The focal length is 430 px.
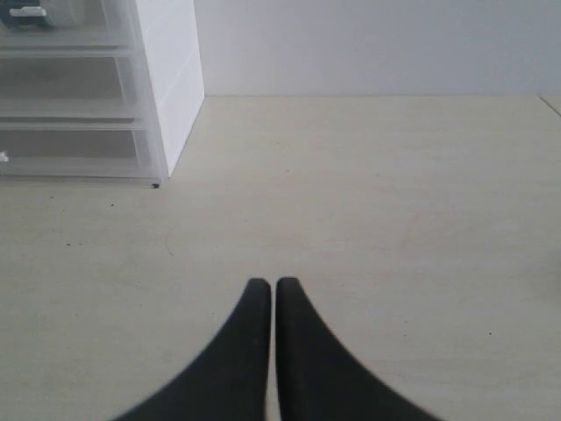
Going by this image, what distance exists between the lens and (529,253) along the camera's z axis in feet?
1.25

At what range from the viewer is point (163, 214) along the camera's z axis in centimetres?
43.8

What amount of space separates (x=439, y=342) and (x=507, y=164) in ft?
0.92

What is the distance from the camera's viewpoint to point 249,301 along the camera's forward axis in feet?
0.33

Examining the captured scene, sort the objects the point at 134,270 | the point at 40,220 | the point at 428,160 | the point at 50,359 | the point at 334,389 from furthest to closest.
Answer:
the point at 428,160, the point at 40,220, the point at 134,270, the point at 50,359, the point at 334,389

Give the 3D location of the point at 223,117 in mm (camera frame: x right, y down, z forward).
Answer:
(-81, -107, 618)

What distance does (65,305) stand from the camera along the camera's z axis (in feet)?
1.13

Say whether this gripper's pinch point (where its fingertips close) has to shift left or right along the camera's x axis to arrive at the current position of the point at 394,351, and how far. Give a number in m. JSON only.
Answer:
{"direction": "right", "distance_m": 0.081}

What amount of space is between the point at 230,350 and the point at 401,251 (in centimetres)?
32.9

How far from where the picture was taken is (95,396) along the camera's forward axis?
28.3cm

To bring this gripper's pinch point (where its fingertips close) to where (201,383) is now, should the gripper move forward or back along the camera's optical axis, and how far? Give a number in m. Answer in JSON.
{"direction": "back", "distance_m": 0.051}

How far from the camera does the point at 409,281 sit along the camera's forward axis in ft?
1.17

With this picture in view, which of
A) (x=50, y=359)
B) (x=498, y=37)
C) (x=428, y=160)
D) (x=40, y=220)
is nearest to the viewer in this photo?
(x=50, y=359)

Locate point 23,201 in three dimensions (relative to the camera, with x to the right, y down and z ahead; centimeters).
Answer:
(-27.0, 0.9, 46.1)

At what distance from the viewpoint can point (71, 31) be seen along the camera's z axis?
0.40 metres

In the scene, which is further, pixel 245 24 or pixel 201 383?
pixel 245 24

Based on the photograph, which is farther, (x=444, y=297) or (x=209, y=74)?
(x=209, y=74)

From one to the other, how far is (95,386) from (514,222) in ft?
1.26

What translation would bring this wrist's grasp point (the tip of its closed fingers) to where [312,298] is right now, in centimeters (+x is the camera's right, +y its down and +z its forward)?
(2.7, 5.2, 22.4)

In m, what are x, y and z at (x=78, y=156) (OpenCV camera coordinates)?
(-0.219, -0.039, 0.474)

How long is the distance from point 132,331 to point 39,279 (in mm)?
109

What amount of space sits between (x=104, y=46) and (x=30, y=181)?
0.19m

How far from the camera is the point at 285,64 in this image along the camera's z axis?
644 millimetres

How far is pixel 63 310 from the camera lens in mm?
341

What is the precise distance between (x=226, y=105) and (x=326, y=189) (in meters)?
0.26

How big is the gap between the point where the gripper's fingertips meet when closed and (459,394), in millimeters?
219

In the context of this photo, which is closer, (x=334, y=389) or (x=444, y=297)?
(x=334, y=389)
